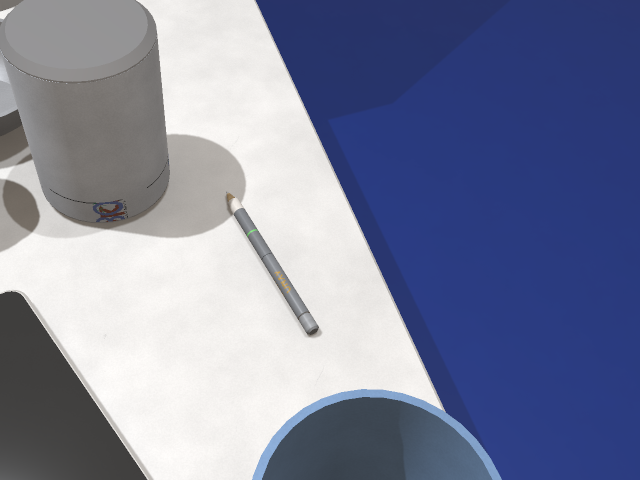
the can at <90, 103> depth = 345 mm
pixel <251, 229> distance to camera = 417 mm
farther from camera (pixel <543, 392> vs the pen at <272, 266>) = pixel <543, 392>
